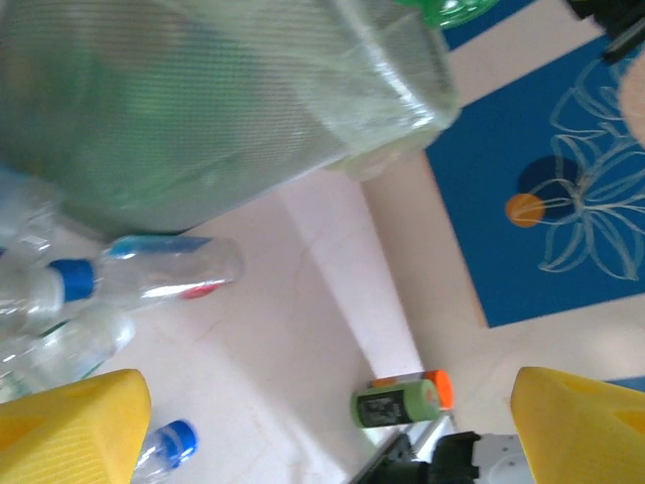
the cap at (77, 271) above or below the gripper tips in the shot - Above.
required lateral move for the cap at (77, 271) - Left.
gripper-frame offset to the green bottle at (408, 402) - Right 10.2 cm, down 31.8 cm, forward 28.4 cm.
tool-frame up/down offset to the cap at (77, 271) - Down 6.4 cm.
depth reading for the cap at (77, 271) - 27.1 cm.
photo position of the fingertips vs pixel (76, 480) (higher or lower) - Higher.
